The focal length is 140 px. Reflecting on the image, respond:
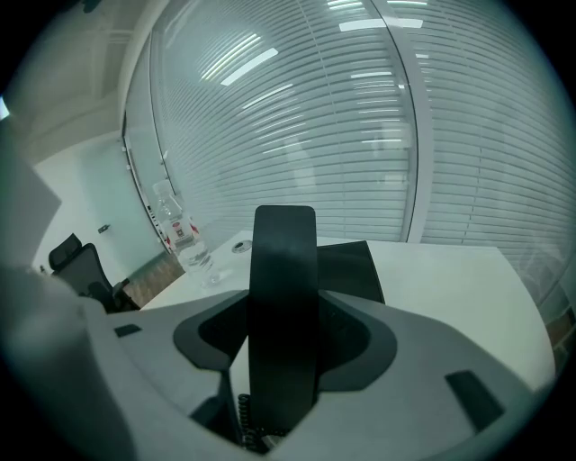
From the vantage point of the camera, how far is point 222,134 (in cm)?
36.5

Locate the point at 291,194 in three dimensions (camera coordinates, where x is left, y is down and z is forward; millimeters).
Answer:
(-7, -95, 374)

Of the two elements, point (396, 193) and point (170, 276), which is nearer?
point (396, 193)

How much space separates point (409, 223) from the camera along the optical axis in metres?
0.253

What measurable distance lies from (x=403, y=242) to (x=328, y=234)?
0.663 feet

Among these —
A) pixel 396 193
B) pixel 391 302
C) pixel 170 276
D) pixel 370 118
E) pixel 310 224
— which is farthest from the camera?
pixel 170 276

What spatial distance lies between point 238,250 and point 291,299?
343mm

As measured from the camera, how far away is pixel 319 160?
0.296m

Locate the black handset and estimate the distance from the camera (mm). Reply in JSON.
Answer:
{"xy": [283, 306], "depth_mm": 86}

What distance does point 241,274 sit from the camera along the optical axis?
0.301 m

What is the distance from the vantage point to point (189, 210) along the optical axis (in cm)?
70.3

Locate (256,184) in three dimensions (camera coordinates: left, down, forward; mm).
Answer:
(98, -137, 407)

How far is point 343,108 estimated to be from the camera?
214 millimetres

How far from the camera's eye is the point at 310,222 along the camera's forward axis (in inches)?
3.60

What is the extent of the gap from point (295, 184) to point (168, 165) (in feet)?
2.592

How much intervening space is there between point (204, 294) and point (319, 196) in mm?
361

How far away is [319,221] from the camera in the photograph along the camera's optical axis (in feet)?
1.233

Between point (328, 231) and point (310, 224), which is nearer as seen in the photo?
point (310, 224)
